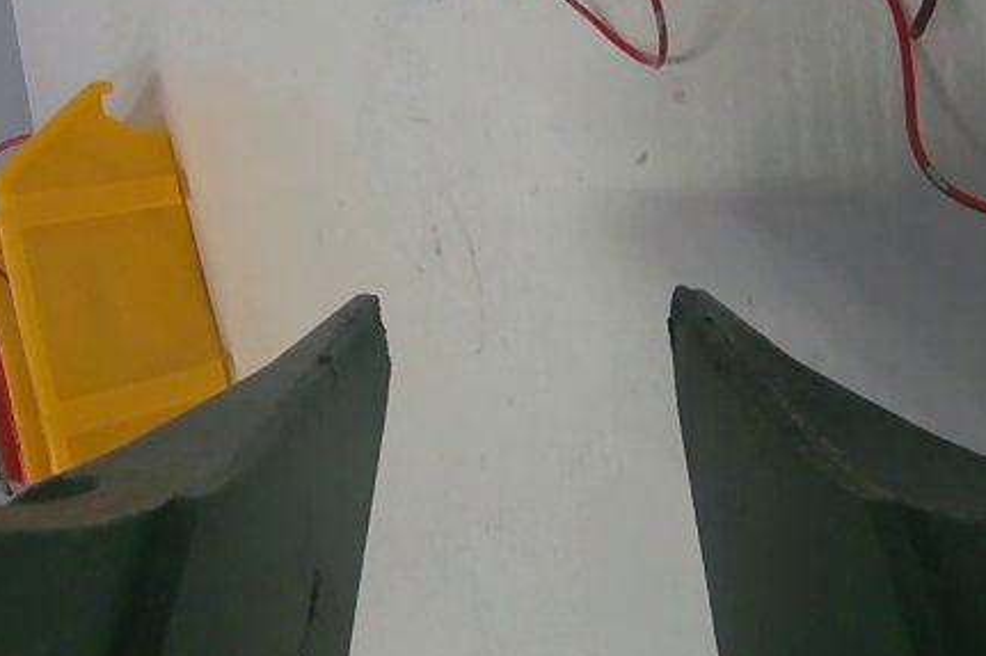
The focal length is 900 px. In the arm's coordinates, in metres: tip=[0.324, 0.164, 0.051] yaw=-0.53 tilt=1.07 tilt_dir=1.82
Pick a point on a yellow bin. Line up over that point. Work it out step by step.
Yellow bin: pixel (101, 284)
Where the gripper would land: (695, 266)
Error right in the picture: about -0.310 m
Error up in the picture: about -0.069 m
Picture right, in the arm's axes = (cos(yaw), sin(yaw)) = (cos(-0.53), sin(-0.53)) = (0.863, -0.506)
Picture up, in the arm's axes = (-sin(yaw), cos(yaw)) = (0.506, 0.863)
Move = error right * picture right + error up * picture up = -0.310 * (0.863, -0.506) + (-0.069) * (0.506, 0.863) = (-0.302, 0.097) m
Target = tip + move = (0.324, 0.164) + (-0.302, 0.097) = (0.022, 0.261) m
Distance to move = sqrt((-0.302)^2 + 0.097^2) = 0.317 m
Lined up before the move (within 0.02 m)? 0.317 >= 0.02, so no
